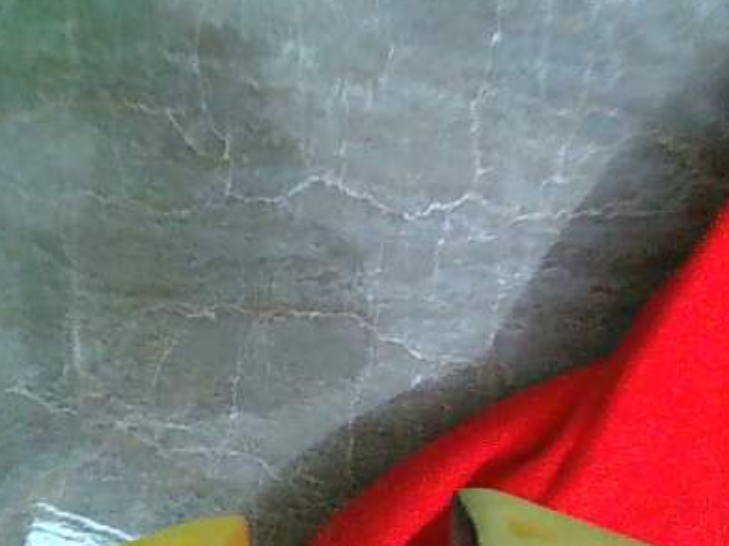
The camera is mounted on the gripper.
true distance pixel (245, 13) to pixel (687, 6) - 8 cm
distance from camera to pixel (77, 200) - 11 cm
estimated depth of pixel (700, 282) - 13 cm
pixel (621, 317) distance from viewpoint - 14 cm
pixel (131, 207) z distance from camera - 12 cm
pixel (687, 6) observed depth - 13 cm
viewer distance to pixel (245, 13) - 11 cm
